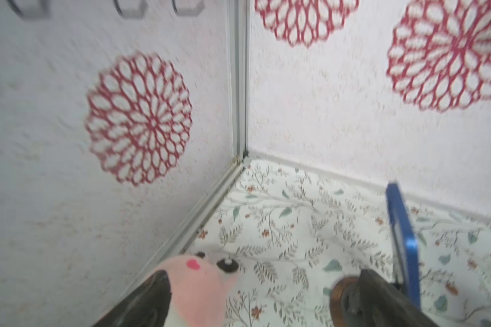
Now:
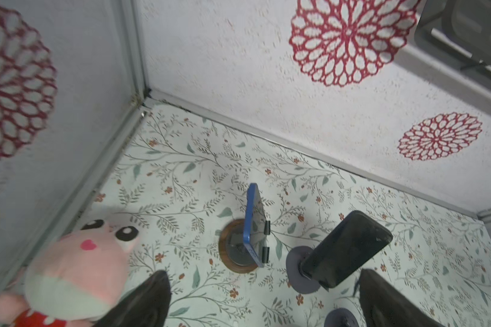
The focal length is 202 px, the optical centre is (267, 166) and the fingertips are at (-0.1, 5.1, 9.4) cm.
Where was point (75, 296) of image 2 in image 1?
[172, 320]
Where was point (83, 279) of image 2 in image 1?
[184, 302]
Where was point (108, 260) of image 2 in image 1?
[209, 289]
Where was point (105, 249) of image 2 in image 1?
[208, 274]
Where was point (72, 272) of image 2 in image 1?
[176, 288]
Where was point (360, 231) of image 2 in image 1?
out of view
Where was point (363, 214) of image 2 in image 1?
out of view
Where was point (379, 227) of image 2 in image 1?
out of view
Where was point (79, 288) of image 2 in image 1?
[178, 312]
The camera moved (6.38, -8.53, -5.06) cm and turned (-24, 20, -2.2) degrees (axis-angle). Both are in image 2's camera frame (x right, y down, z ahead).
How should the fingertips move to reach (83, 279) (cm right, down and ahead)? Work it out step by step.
Match in image 1: (184, 302)
Lens distortion: small
Corrected for the turn = (184, 302) rotated by (24, -20, 2.2) degrees = (105, 212)
Shift in y = 212 - 279 = -67 px
Pixels from centre = 212 - 166 = 46 px
Depth = (focal length * move down - pixels from centre * move ahead) / shift = (202 * (-8.53) - 46 * (-5.06)) / (-67) = (-1723.06 - (-232.76)) / (-67) = -1490.3 / (-67) = 22.2 cm
Right of the camera ~ -20.2 cm
Down from the camera ~ 11.7 cm
From the fingertips = (right, down, depth) - fingertips = (-20.2, 11.7, 22.2) - (-0.1, 5.1, 9.4) = (-20.1, 6.6, 12.8) cm
Between the fingers? no
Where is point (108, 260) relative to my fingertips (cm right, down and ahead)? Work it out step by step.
Match in image 1: (209, 289)
Lens distortion: small
Corrected for the turn = (209, 289) rotated by (24, -20, 2.2) degrees = (133, 199)
Shift in y = 199 - 260 = -61 px
Pixels from centre = 199 - 166 = 33 px
Depth = (focal length * move down - pixels from centre * move ahead) / shift = (202 * (-8.53) - 33 * (-5.06)) / (-61) = (-1723.06 - (-166.98)) / (-61) = -1556.08 / (-61) = 25.5 cm
Right of the camera ~ -20.1 cm
Down from the camera ~ 11.1 cm
From the fingertips = (right, down, depth) - fingertips = (-20.1, 11.1, 25.5) - (-0.1, 5.1, 9.4) = (-20.0, 6.0, 16.1) cm
Between the fingers? no
